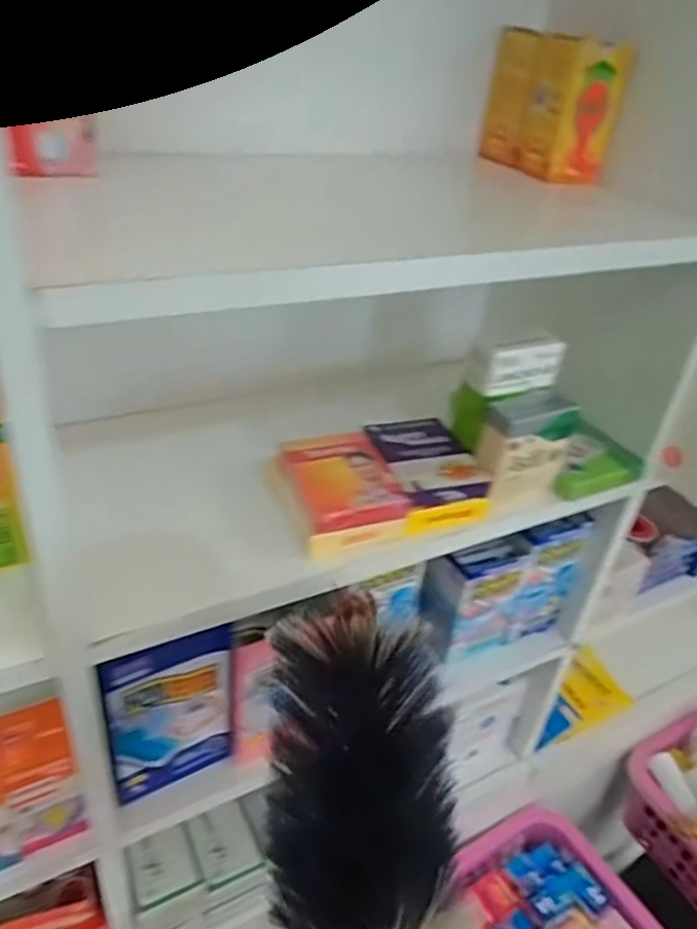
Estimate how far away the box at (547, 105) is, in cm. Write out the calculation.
Edges: (568, 35), (540, 180)
Actual size ≈ 12.4 cm
Size in pixels = √((568 - 540)² + (180 - 35)²) = 148 px
Focal length ≈ 680 px
Distance = focal length · actual size / size in pixels = 680 · 12.4 / 148 = 57.0 cm
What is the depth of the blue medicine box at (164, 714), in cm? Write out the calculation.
Edges: (230, 624), (121, 803)
Actual size ≈ 15.8 cm
Size in pixels = √((230 - 121)² + (803 - 624)²) = 210 px
Distance = focal length · actual size / size in pixels = 680 · 15.8 / 210 = 51.2 cm
